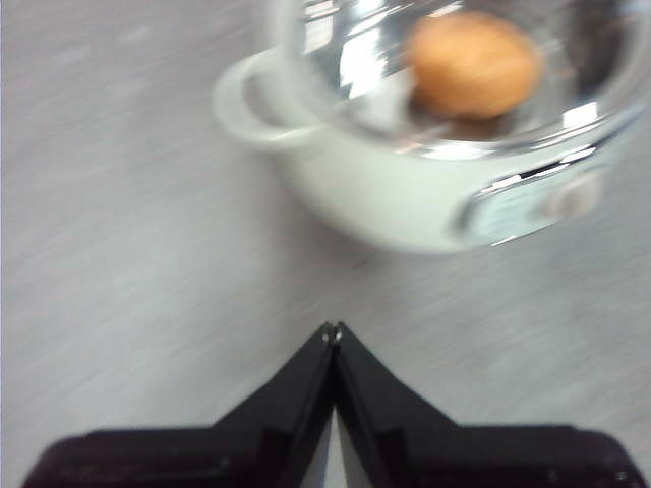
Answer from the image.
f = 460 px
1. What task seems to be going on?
Putting items into or taking them out of a container
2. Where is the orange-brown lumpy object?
It is in the white pot with a shiny metallic interior.
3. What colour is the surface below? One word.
Grey
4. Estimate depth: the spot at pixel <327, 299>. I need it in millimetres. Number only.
354
